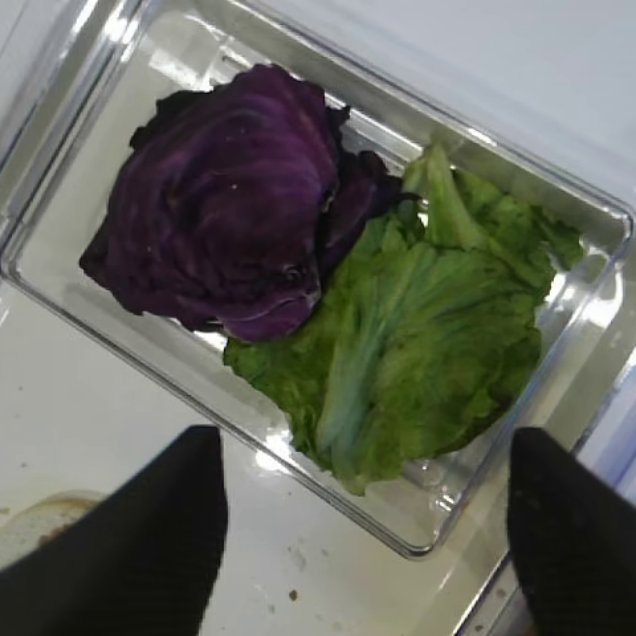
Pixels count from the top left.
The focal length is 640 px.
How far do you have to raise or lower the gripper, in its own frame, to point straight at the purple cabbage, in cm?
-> up 1.8 cm
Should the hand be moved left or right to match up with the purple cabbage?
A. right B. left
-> B
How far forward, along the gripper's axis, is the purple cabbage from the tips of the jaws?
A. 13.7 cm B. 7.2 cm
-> A
